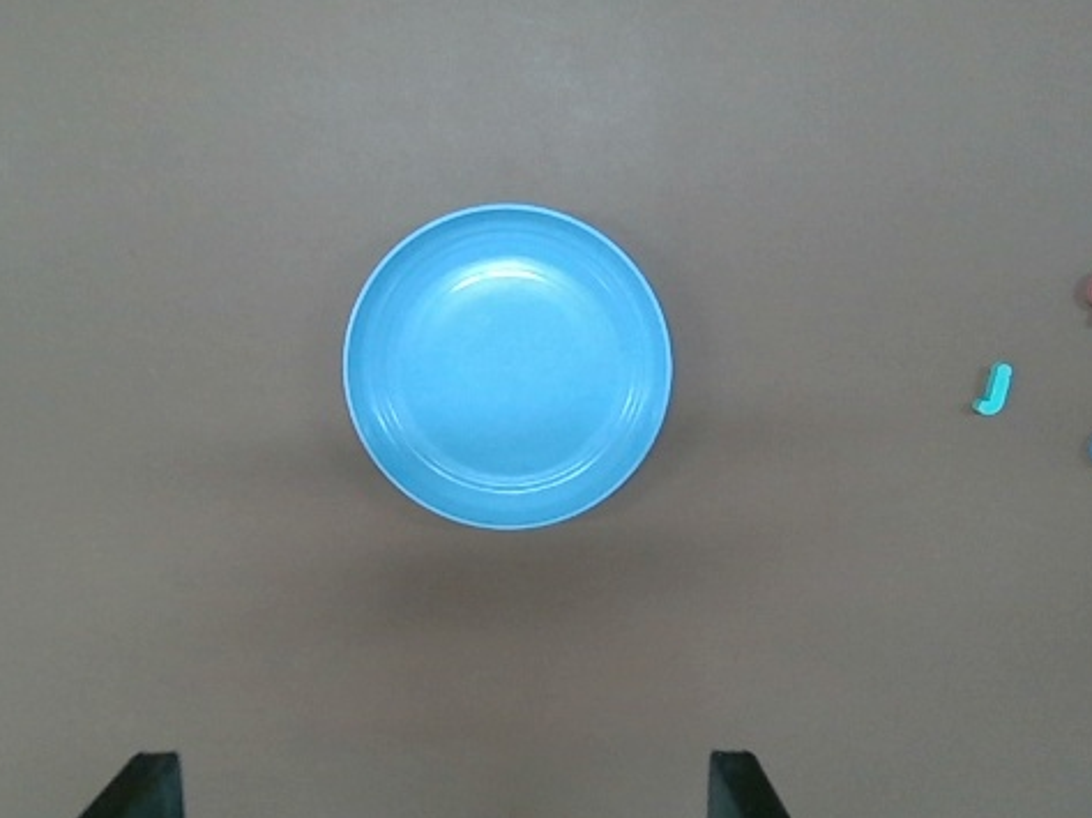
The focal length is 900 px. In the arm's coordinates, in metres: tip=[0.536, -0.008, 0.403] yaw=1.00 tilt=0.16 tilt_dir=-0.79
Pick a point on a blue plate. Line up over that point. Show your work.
Blue plate: pixel (505, 344)
Going straight down, the gripper lands at: (509, 379)
Error right in the image ≈ -0.001 m
Error up in the image ≈ 0.022 m
Image right, in the arm's axes = (cos(yaw), sin(yaw)) = (cos(1.00), sin(1.00)) = (0.540, 0.841)
Image up, in the arm's axes = (-sin(yaw), cos(yaw)) = (-0.841, 0.540)
Move = error right × image right + error up × image up = -0.001 × (0.540, 0.841) + 0.022 × (-0.841, 0.540) = (-0.019, 0.011) m
Goal = tip + move = (0.536, -0.008) + (-0.019, 0.011) = (0.517, 0.003) m
Length of the move = √((-0.019)² + 0.011²) = 0.022 m
Lined up before the move (within 0.02 m)? 0.022 ≥ 0.02, so no
